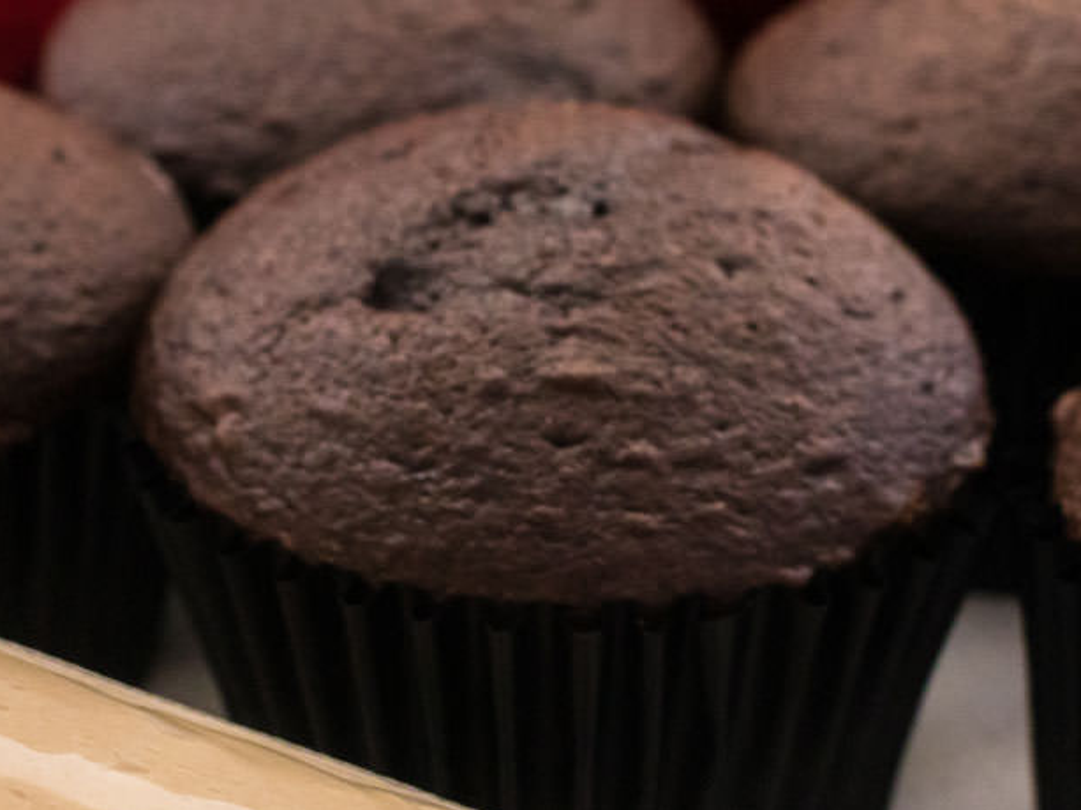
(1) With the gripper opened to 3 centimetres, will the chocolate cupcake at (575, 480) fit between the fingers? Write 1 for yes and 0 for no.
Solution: 0
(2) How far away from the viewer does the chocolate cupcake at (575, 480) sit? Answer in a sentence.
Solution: The chocolate cupcake at (575, 480) sits about 20.5 centimetres away.
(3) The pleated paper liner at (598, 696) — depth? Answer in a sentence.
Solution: It's about 21.2 centimetres away.
